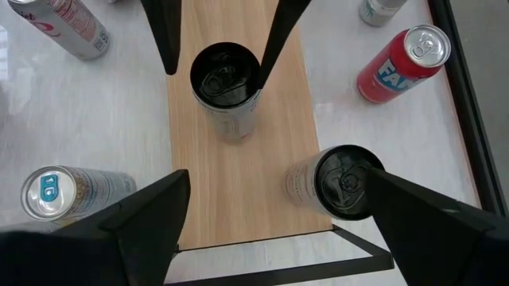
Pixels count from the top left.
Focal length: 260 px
Question: If you push the black lid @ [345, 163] sideways from its left side, as seen from the camera, does it move toward the gripper or away from the gripper?
Answer: Away from the gripper

Question: Compared with panning right, does panning the camera left carry more or less chance of the black lid blocking the middle of the view?
Answer: Less

